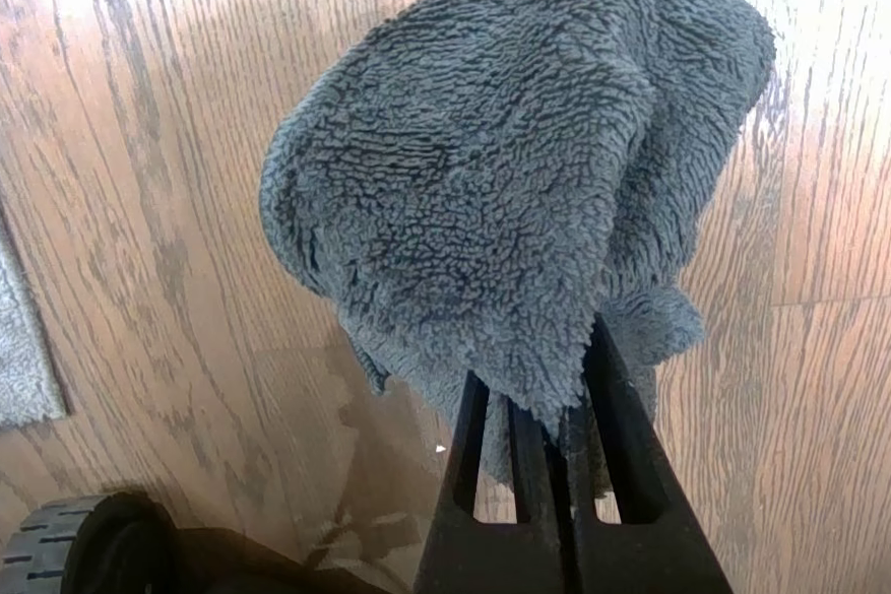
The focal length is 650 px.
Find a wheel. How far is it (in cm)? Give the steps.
Pixel: (89, 562)
Edge pixels: (2, 565), (175, 556)
Apparent size = √((175 − 2)² + (565 − 556)²) = 173 px
Physical size ≈ 13.2 cm
Distance from the camera = focal length × physical size / apparent size = 650 × 13.2 / 173 = 49.6 cm
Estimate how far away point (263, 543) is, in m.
0.553
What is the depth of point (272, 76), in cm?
41.4
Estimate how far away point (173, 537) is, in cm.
55.0
